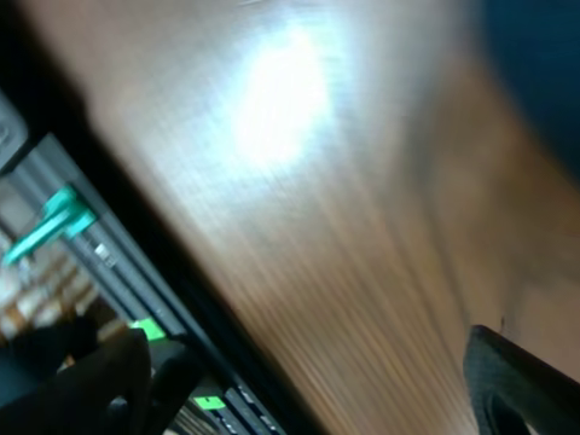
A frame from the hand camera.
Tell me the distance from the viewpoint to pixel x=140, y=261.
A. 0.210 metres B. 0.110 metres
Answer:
A
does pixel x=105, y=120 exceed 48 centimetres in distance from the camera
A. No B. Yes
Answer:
A
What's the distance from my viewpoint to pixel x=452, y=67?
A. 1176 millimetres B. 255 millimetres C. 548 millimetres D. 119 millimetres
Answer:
D
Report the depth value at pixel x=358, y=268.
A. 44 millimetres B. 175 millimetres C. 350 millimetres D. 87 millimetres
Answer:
B
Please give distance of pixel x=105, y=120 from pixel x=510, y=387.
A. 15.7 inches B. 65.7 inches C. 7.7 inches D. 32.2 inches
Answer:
C
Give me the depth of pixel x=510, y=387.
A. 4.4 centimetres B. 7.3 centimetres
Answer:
B
